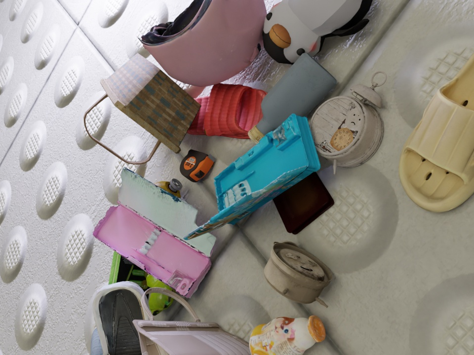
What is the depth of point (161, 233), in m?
0.794
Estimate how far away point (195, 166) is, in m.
0.854
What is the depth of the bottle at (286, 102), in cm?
73.9
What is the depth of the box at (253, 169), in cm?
70.6
